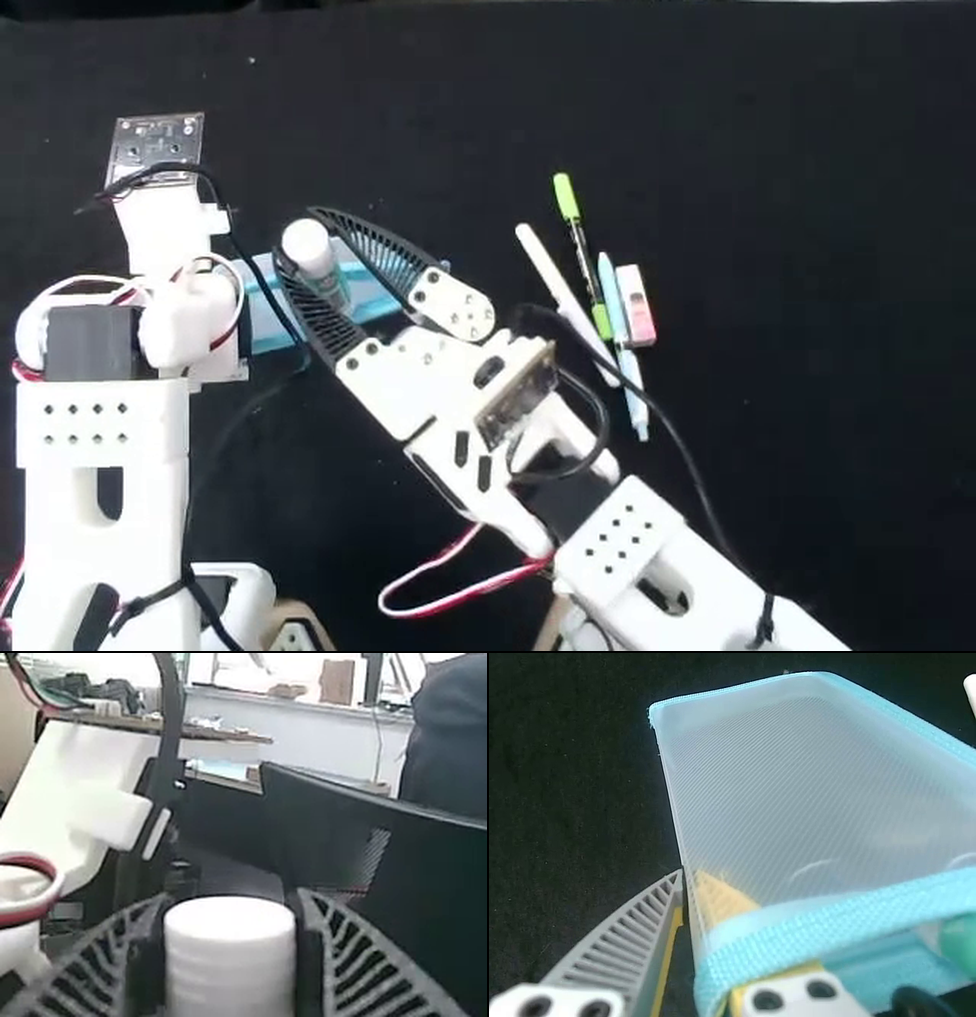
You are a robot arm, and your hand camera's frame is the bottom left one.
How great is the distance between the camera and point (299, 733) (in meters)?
3.18

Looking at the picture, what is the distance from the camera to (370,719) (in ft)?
9.58

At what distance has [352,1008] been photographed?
0.10m

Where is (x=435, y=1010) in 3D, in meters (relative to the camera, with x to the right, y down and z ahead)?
(0.024, 0.022, 0.097)

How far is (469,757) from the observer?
2.724 feet

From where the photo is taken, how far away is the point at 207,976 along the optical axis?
118 mm

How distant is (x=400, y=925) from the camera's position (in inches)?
30.82

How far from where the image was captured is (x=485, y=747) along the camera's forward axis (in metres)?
0.82

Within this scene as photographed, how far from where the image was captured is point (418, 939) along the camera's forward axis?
0.77m

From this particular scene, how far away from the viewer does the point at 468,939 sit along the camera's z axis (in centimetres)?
72.7
